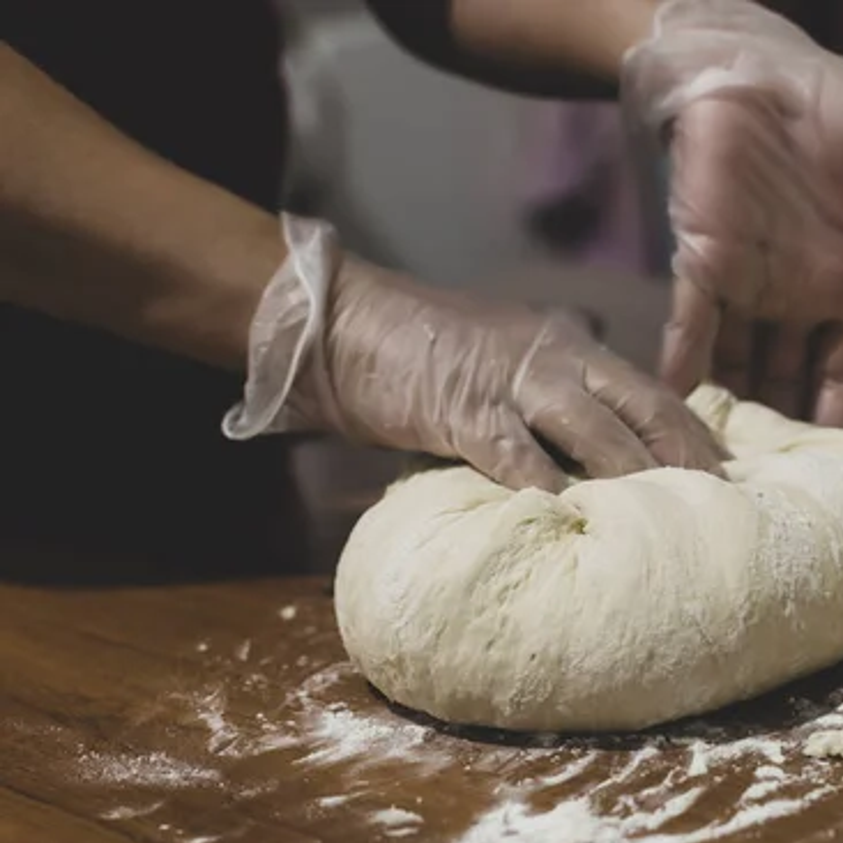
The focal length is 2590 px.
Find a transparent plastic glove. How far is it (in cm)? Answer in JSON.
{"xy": [450, 374], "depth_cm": 104.9}
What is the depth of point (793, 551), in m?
0.982
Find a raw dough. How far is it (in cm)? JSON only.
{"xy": [646, 579], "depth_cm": 96.1}
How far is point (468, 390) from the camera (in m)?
1.045
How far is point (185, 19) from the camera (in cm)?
124.7
